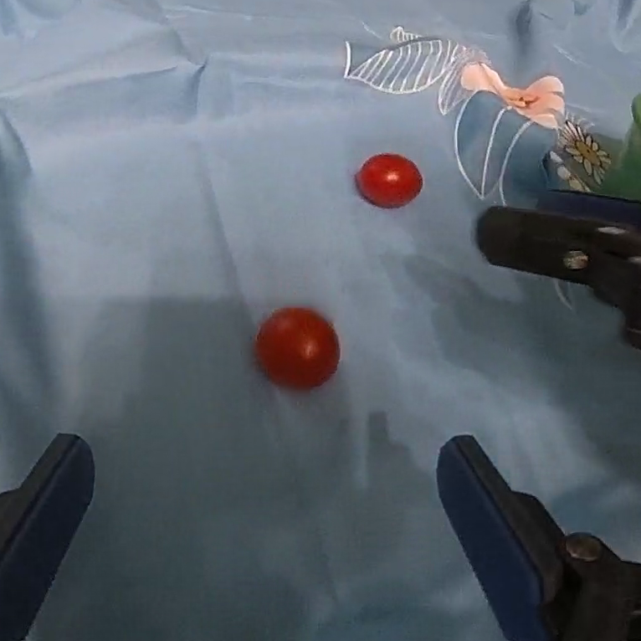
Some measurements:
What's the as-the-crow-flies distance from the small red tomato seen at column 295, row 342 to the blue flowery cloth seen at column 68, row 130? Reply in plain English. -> A straight line from the small red tomato seen at column 295, row 342 to the blue flowery cloth seen at column 68, row 130 would be 14.9 centimetres long.
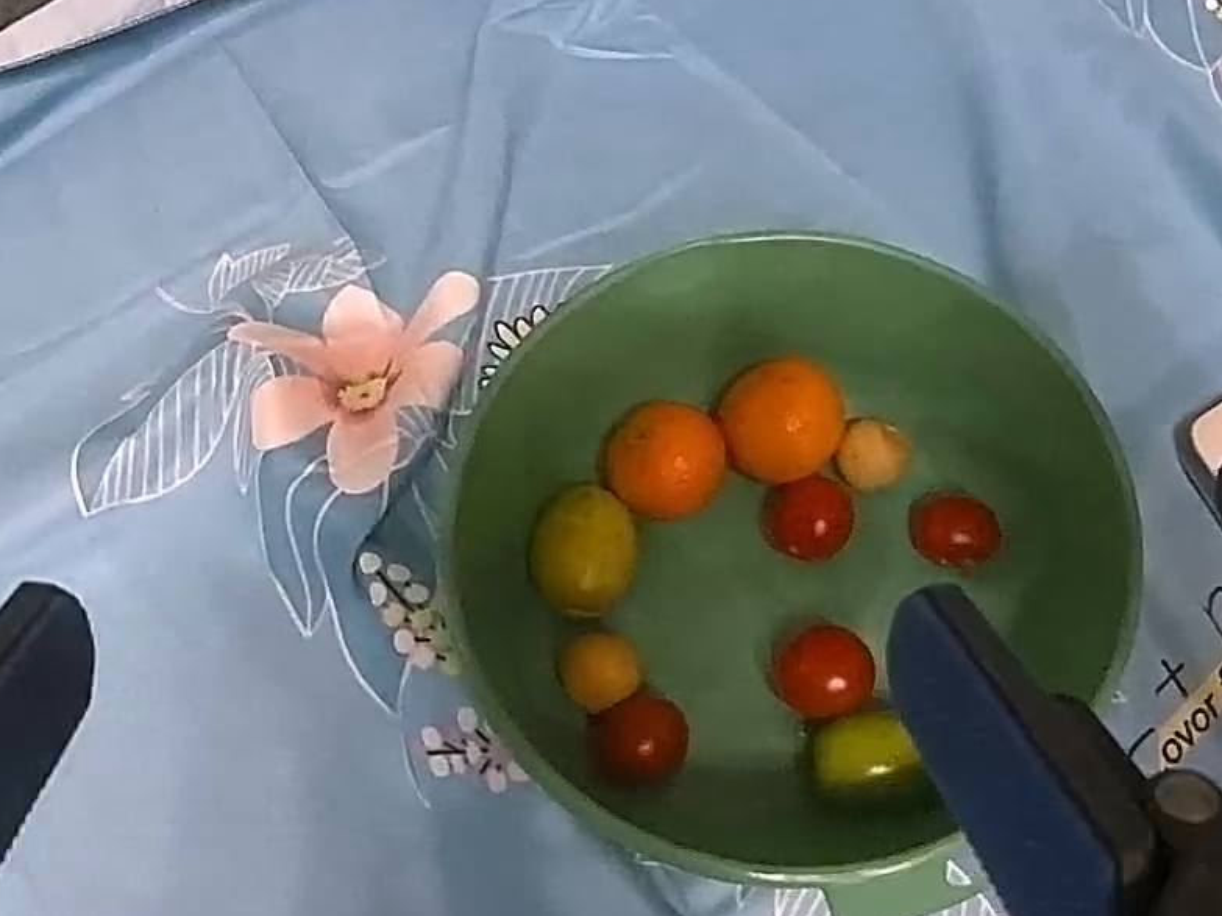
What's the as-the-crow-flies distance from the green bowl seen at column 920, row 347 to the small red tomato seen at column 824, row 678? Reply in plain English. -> A straight line from the green bowl seen at column 920, row 347 to the small red tomato seen at column 824, row 678 would be 11.8 centimetres long.
